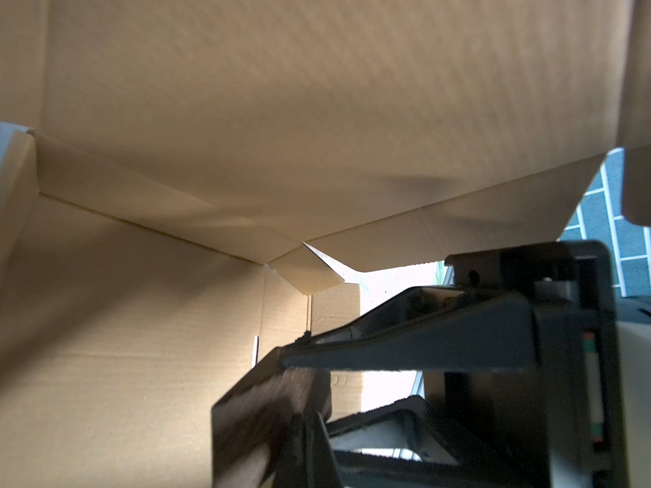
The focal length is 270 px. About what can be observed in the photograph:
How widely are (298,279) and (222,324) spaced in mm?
73

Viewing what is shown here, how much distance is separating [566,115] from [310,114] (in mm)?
68

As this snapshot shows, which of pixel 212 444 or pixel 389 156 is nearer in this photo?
pixel 212 444

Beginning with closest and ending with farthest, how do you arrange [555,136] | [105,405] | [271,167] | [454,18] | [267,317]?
[454,18]
[555,136]
[271,167]
[105,405]
[267,317]

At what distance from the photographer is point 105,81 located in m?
0.076

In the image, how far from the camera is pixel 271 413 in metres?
0.081

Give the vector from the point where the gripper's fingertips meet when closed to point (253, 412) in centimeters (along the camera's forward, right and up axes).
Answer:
(-1.5, -1.3, 1.3)

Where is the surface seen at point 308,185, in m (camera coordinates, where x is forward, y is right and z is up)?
(0.117, -0.008, 0.022)

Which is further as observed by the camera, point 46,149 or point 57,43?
point 46,149

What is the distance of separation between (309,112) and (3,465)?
183 millimetres

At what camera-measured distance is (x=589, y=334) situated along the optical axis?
3.11 inches

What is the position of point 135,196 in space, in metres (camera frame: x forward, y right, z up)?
(0.132, -0.095, 0.022)

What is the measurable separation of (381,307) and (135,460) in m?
0.154

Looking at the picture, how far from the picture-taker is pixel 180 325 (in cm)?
16.6

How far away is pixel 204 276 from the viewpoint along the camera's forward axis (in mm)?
185

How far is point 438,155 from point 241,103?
0.212ft

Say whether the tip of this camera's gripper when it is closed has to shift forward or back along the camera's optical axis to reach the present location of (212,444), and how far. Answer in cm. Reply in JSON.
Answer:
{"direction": "back", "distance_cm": 2.6}

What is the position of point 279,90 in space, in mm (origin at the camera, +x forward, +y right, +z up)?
(77, -13, 39)

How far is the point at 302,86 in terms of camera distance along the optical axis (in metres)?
0.076

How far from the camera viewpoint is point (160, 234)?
0.169 metres

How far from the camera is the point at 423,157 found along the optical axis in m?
0.098

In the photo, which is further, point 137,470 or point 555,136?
point 137,470

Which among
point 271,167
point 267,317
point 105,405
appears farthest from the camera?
point 267,317

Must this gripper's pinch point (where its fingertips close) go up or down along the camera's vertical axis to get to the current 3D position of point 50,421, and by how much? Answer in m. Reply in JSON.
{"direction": "down", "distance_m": 0.020}

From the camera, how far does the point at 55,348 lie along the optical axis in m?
0.121

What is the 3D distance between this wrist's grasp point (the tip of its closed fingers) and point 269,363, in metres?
0.023

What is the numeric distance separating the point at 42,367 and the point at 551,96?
213 mm
